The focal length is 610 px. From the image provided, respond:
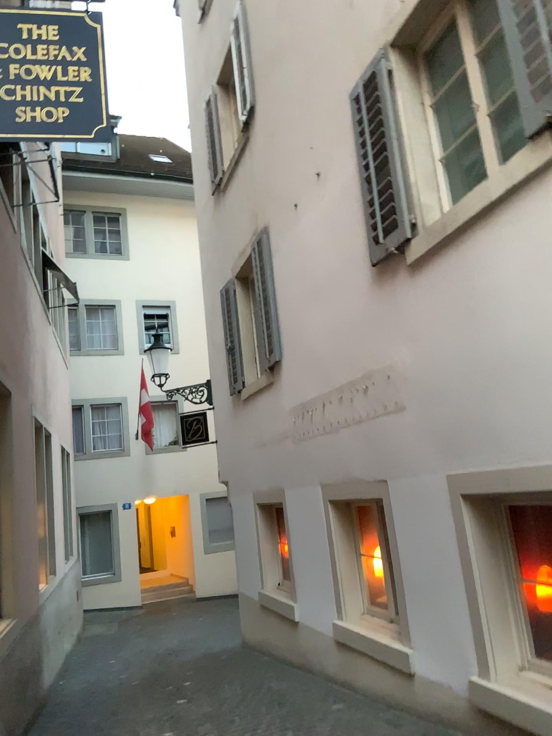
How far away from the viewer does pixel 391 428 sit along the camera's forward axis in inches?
174

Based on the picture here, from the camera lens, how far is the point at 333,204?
4.98 m

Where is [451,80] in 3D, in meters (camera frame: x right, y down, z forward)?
(1.14, -1.80, 3.95)

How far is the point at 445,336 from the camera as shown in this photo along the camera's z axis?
3.70m

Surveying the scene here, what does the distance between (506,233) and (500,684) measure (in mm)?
2468

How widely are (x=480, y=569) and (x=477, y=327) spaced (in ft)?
4.62

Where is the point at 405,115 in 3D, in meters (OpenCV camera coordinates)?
(0.88, -1.64, 4.12)

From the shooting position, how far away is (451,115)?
13.0ft

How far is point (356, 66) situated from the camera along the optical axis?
4.58 m

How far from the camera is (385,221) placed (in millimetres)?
4227

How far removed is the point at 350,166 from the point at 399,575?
3.05 metres

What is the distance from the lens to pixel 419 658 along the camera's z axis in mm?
4129

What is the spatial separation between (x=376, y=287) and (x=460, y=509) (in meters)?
1.68

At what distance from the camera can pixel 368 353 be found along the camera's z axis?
15.1 ft

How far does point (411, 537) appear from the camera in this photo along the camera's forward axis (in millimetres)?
4203

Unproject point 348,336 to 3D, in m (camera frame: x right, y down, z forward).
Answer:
(0.58, -0.19, 4.87)

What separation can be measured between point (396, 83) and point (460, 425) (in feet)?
7.67
